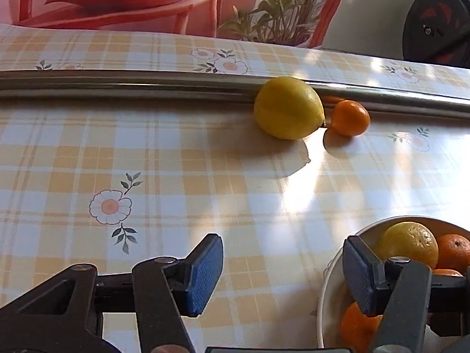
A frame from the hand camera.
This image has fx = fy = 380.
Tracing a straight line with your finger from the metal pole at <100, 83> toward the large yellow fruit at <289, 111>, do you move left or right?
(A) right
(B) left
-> (A) right
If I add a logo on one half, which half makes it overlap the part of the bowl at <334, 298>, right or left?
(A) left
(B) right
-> (B) right
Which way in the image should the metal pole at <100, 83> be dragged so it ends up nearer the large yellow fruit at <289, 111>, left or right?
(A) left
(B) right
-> (B) right
